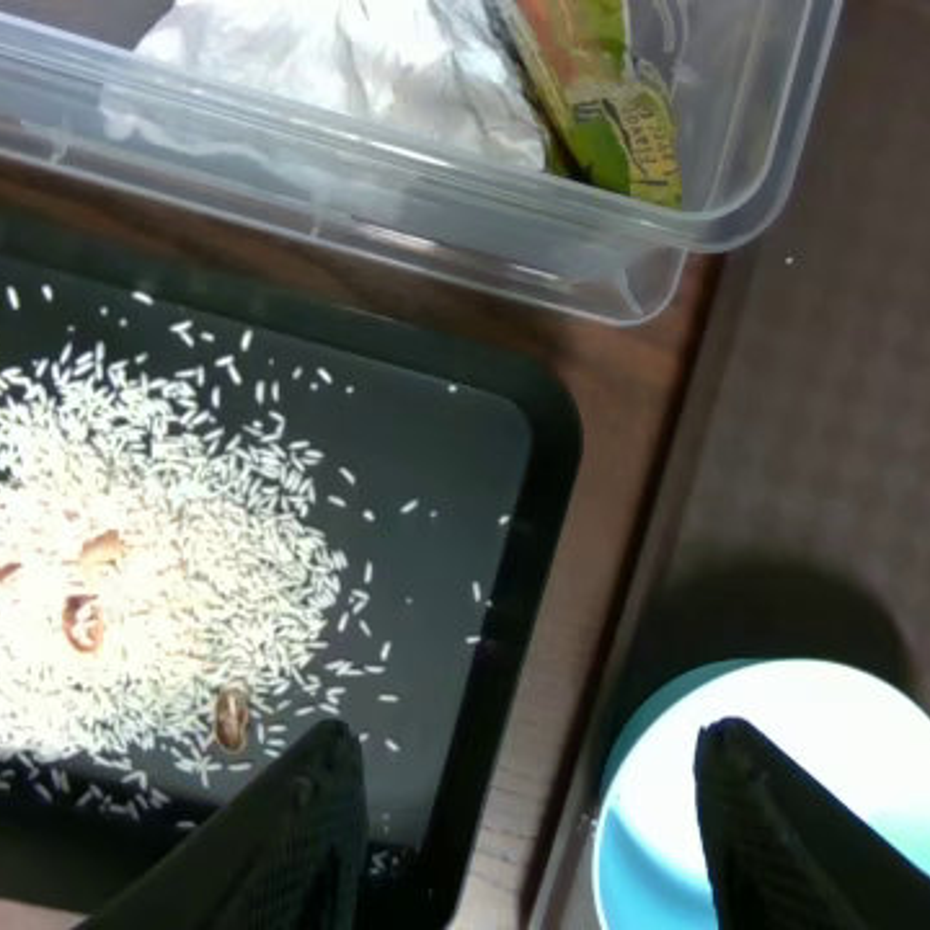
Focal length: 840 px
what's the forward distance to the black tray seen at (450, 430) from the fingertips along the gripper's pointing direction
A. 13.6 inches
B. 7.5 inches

B.

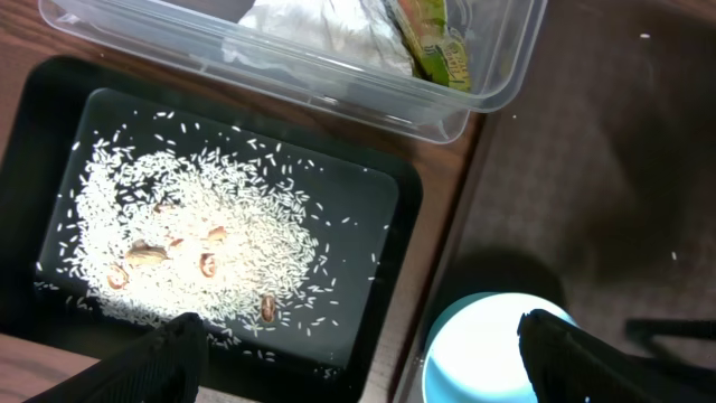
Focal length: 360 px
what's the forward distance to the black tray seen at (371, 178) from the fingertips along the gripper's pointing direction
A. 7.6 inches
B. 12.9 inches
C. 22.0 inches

A.

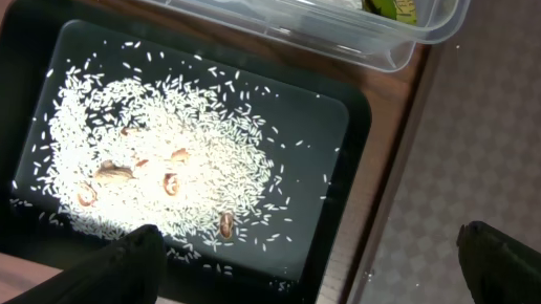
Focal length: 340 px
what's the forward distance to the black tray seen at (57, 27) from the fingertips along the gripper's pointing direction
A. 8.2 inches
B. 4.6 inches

A.

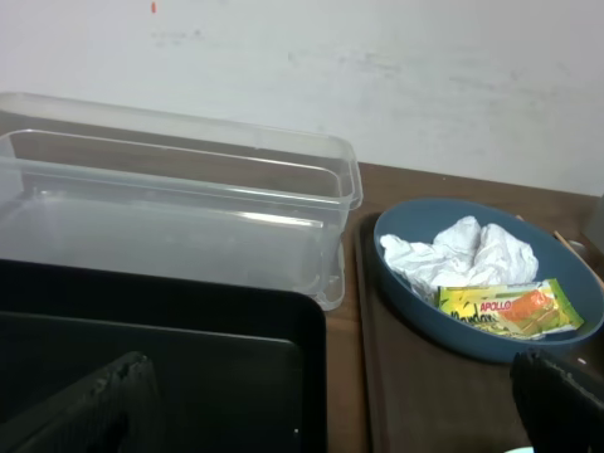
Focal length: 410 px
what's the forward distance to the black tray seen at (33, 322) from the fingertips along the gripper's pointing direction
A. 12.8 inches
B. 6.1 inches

B.

